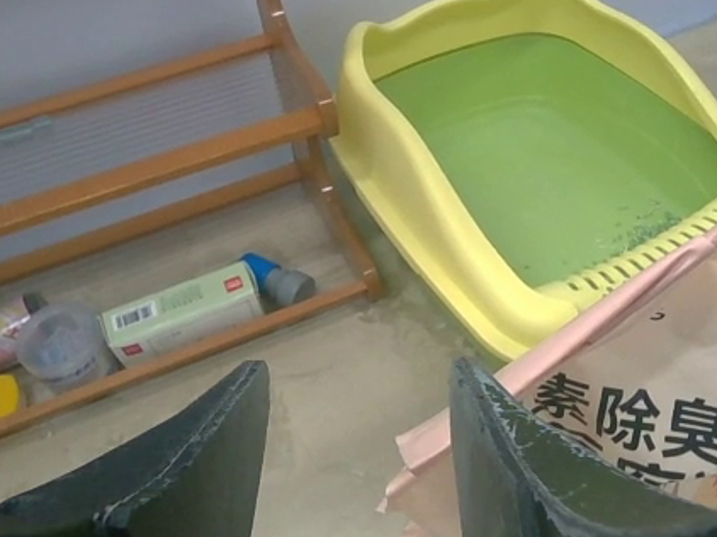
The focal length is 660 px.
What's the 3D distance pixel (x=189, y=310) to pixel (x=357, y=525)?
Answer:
19.5 cm
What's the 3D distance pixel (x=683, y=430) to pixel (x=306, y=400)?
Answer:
30.7 cm
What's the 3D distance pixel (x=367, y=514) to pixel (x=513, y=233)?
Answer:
27.2 cm
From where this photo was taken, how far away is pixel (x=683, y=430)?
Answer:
23.9 cm
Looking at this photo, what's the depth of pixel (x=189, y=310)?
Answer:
49.4 cm
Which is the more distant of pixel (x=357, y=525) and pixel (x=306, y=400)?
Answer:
pixel (x=306, y=400)
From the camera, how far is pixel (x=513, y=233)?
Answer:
57.7 cm
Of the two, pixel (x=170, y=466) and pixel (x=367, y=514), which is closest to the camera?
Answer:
pixel (x=170, y=466)
